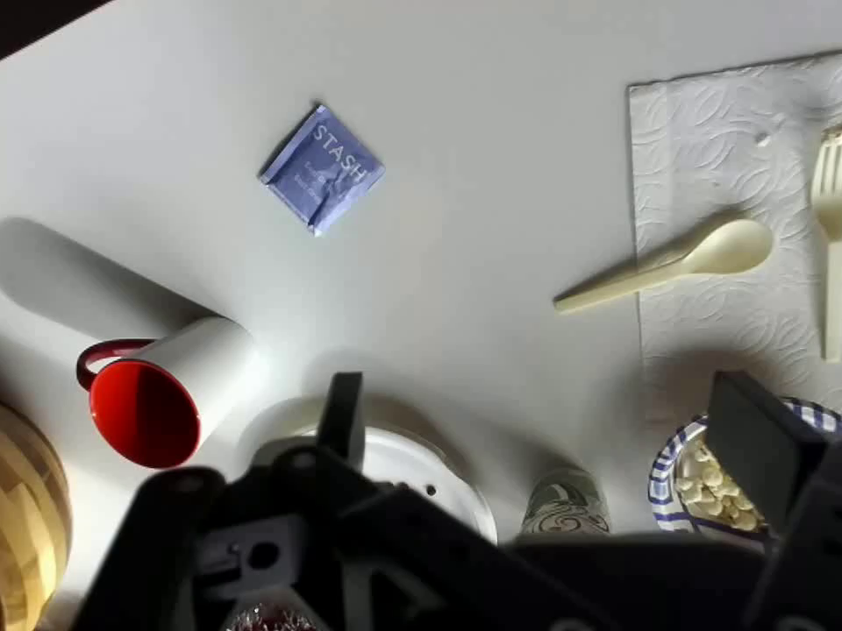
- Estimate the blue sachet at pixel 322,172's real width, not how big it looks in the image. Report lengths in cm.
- 7.3 cm
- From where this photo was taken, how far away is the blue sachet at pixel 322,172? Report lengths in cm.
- 47.4 cm
